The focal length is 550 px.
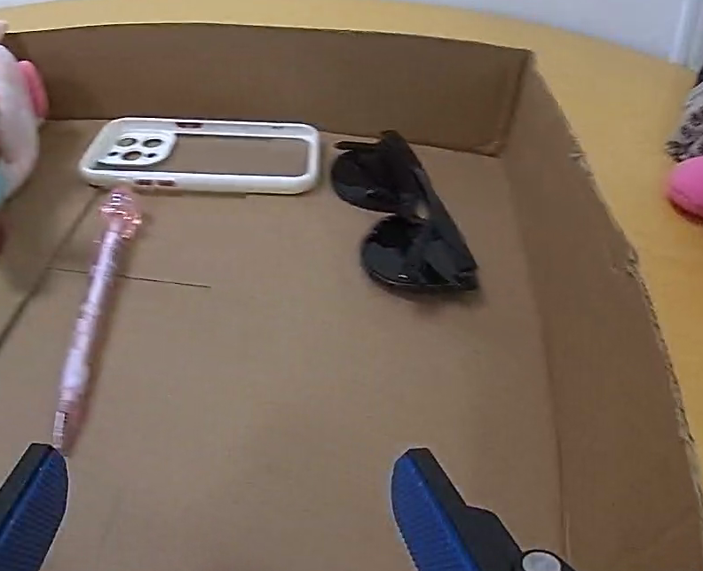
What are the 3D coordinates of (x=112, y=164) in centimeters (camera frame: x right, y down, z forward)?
(-15.0, -7.9, 31.8)

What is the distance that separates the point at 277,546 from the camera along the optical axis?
170 mm

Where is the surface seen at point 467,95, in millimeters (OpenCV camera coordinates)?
(82, -126, 348)

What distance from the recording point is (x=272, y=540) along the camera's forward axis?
0.171 meters

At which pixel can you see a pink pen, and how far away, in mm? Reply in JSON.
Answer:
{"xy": [97, 312], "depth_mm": 229}

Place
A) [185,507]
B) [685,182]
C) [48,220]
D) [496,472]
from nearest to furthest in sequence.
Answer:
[185,507] → [496,472] → [48,220] → [685,182]

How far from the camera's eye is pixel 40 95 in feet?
1.030

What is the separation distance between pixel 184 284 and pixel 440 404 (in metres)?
0.132

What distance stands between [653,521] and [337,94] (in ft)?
1.020

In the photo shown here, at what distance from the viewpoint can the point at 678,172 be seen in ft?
1.237

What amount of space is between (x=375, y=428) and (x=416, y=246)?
85 millimetres

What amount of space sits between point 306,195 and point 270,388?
13.7 centimetres

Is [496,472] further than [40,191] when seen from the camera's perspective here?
No

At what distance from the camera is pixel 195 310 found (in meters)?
0.243

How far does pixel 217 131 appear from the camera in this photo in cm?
35.6

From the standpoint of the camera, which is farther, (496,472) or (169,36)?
(169,36)

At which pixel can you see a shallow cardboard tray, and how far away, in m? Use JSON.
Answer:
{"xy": [616, 257], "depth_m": 0.191}

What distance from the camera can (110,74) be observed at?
343mm

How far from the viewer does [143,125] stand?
0.353 metres

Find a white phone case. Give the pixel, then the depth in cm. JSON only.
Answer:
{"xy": [209, 156], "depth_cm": 33.9}
